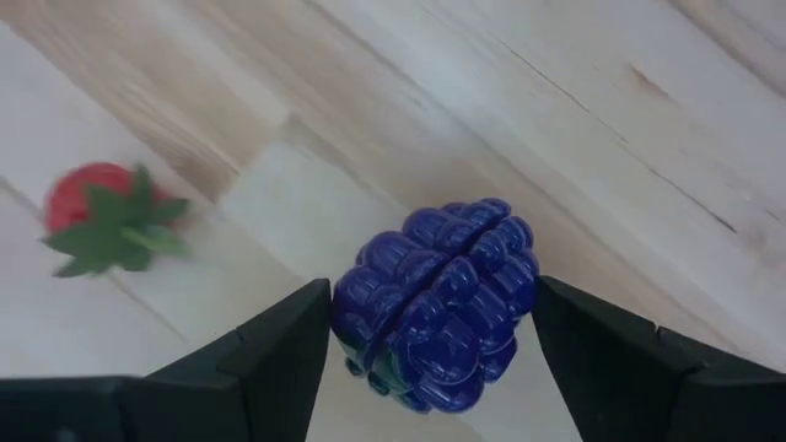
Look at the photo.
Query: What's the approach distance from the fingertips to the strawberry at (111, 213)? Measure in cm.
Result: About 1.2cm.
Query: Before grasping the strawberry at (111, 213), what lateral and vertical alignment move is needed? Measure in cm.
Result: 9.3cm to the left, 1.8cm up.
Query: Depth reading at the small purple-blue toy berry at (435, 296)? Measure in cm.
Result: About 9.3cm.
